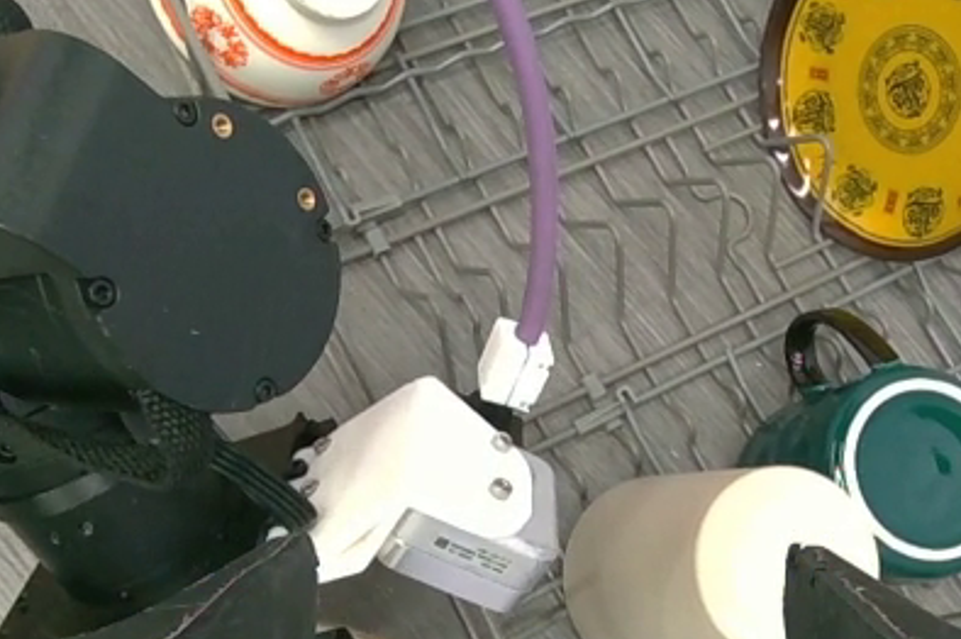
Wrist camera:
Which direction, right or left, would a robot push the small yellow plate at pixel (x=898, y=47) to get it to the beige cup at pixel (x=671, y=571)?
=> Left
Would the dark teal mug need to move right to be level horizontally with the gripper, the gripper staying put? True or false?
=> False
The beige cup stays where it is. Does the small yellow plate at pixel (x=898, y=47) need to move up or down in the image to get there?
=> Down
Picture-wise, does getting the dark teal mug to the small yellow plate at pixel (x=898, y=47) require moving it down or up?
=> Up
